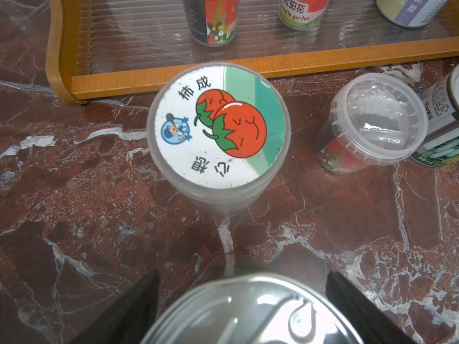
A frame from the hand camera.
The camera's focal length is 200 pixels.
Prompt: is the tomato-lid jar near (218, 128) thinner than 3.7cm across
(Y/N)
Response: N

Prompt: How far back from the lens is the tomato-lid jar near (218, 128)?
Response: 11.1cm

